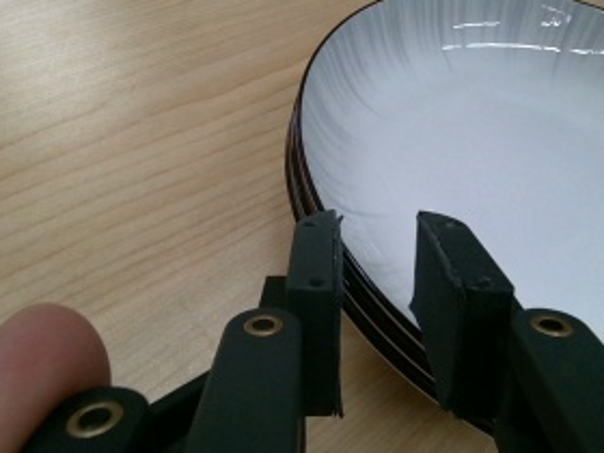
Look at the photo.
**Question:** Camera-to-plate near (548, 162) range in mm?
**Answer:** Depth: 183 millimetres.

**Question:** what is distance of point (169, 76) to the camera
Give it in mm.
**Answer:** It's roughly 205 millimetres from the lens.

**Question:** Where along the depth axis is point (410, 98), counting from the camera in mm?
**Answer:** Estimated at 187 millimetres.

